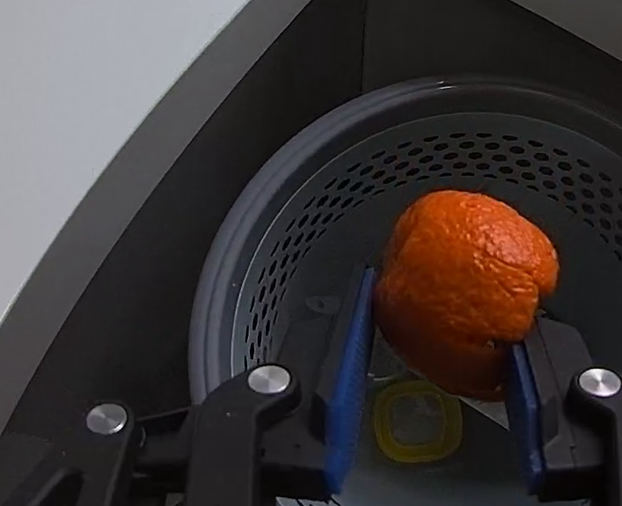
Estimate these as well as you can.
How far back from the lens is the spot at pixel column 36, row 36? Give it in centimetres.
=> The camera is 18.1cm from the spot at pixel column 36, row 36.
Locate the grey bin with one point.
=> column 259, row 259
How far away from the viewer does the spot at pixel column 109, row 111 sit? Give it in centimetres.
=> It's roughly 17.0cm from the lens.
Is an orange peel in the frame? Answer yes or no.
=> yes
